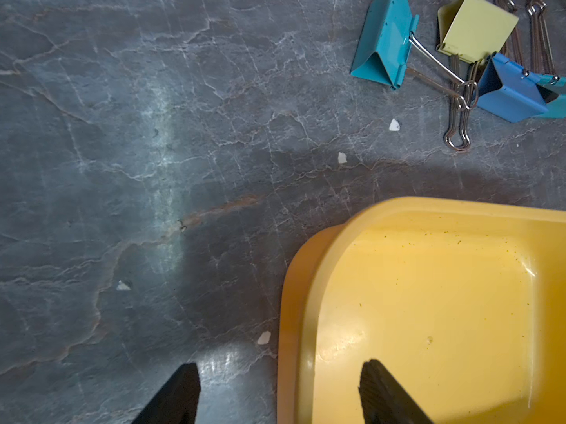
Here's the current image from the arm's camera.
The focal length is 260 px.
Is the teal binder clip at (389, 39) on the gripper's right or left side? right
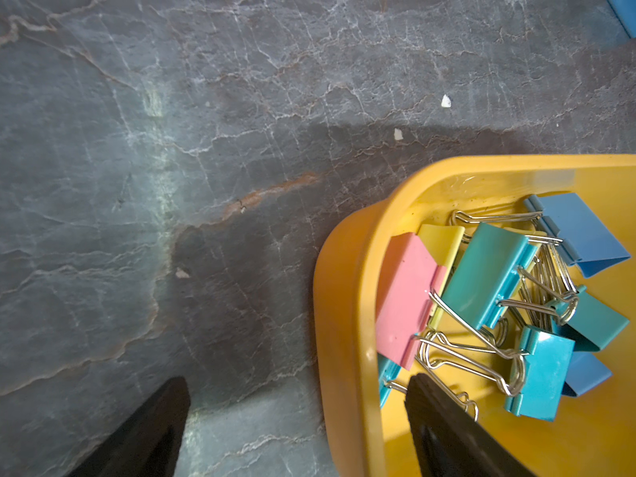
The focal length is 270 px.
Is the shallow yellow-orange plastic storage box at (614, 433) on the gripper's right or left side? right
